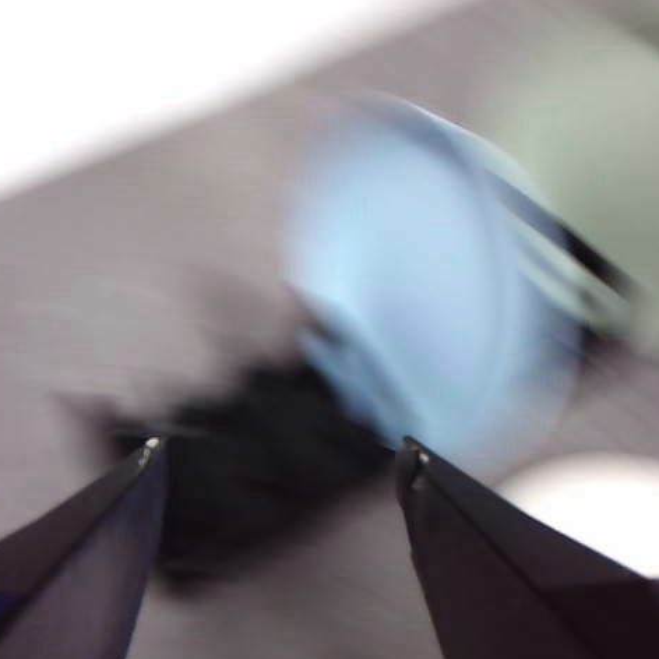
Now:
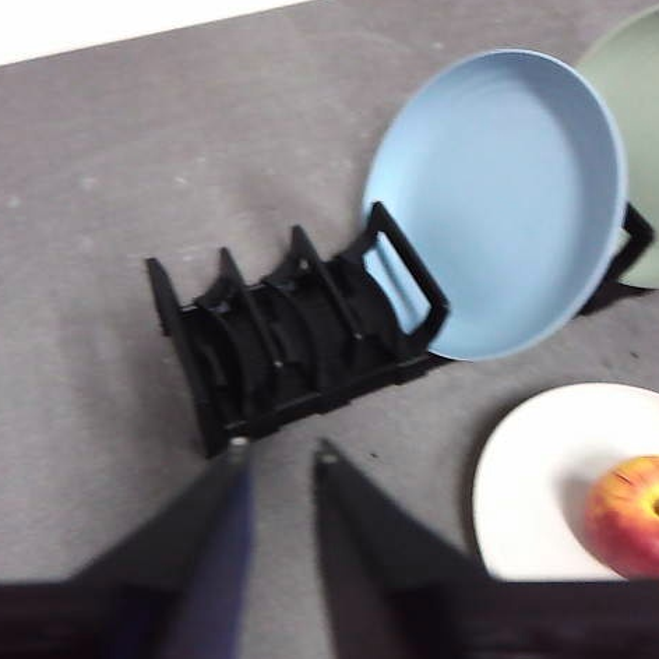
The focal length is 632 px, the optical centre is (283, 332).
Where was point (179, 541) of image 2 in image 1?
on the gripper
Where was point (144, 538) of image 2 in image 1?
on the gripper
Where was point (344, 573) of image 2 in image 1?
on the gripper
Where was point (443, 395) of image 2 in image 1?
hidden
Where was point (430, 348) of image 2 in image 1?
hidden
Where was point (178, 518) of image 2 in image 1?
on the gripper
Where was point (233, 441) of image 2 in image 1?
on the gripper
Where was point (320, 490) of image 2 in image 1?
on the gripper
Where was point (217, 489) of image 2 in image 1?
on the gripper
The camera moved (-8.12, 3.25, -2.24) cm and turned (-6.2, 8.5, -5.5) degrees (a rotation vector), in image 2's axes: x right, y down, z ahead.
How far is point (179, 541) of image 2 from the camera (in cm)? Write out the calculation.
In image 1: it moves with the camera, so can't triangulate
Depth by eye ≈ 8.8 cm
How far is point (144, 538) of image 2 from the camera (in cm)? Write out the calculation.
In image 1: it moves with the camera, so can't triangulate
Depth by eye ≈ 8.9 cm
